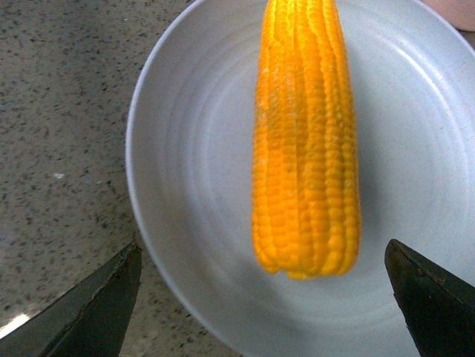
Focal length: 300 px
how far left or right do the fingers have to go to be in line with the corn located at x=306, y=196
right by 0.021 metres

